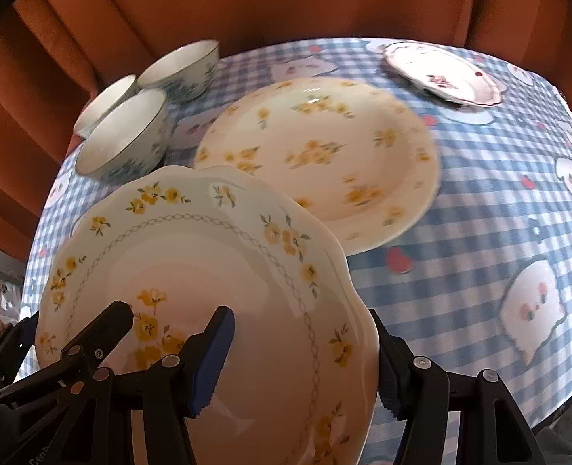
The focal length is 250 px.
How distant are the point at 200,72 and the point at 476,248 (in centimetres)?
36.0

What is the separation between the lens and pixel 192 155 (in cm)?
25.8

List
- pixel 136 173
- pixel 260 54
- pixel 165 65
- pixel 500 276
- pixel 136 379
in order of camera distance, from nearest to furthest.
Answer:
1. pixel 136 379
2. pixel 500 276
3. pixel 136 173
4. pixel 165 65
5. pixel 260 54

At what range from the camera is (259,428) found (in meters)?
0.088

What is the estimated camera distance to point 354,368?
0.079m

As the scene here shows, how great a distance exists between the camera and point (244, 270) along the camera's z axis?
0.120 metres

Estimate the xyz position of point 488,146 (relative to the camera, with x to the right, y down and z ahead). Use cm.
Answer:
(23.6, -10.7, 20.8)

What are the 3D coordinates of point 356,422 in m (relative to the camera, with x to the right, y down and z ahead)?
(0.025, 0.068, 0.068)

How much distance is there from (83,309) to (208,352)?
4.69 inches

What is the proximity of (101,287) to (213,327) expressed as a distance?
10.0cm

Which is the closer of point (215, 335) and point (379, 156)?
point (215, 335)

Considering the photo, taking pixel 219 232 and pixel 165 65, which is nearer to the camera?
pixel 219 232

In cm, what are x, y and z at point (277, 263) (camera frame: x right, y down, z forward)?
(-0.4, 1.4, 11.3)

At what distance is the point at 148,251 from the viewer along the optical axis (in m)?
0.133

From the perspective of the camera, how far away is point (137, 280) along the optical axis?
0.130m

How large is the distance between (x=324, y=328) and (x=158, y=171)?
0.121 metres

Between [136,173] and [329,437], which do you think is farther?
[136,173]

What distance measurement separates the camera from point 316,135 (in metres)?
0.227

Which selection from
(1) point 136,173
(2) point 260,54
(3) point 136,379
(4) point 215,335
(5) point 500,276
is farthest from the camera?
(2) point 260,54

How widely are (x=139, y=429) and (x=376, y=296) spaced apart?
184 mm

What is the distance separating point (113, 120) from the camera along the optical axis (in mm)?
232

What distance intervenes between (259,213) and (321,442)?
0.105 metres

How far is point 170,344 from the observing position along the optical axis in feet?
0.377
